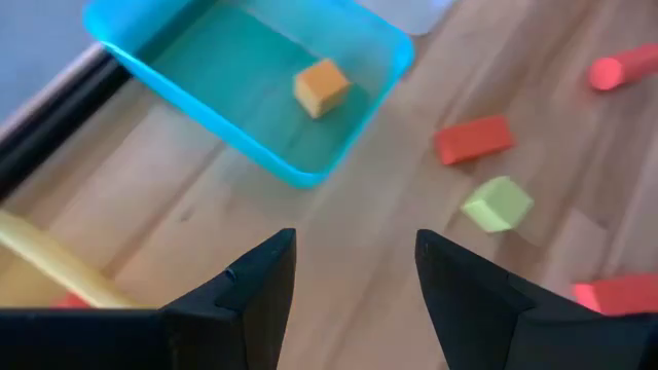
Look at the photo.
Not the length, the width: how wide is the red block, in inches?
Answer:
roughly 1.2 inches
Estimate depth: the orange cube near (321,87). (in inches)
Answer:
10.0 inches or so.
How wide is the orange cube near (321,87), for grasping purposes, in inches?
Answer:
I'd say 1.7 inches.
How much does the red block measure along its longest side, in inches?
Answer:
About 2.5 inches, I think.
How far back from the lens is the red block, in inches?
Answer:
The red block sits about 10.7 inches away.
Please tell me the depth of the light green cube near (498,201) as seen from the camera. (in inches)
Answer:
Around 9.6 inches.
